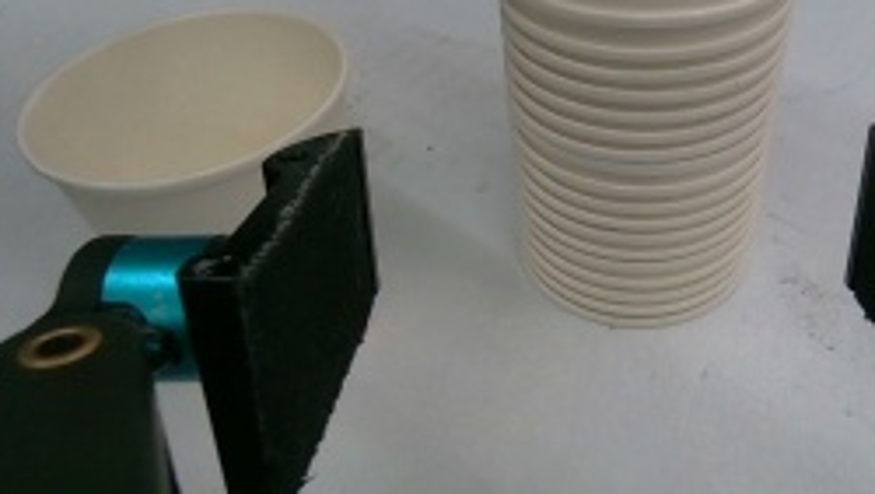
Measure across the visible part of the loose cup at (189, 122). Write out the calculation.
Actual size ≈ 6.7 cm
Endpoints: (19, 122), (330, 122)
Size in the image = 330 - 19 = 311 px
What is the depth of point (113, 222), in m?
0.155
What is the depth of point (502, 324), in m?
0.219
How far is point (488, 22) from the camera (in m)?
0.354
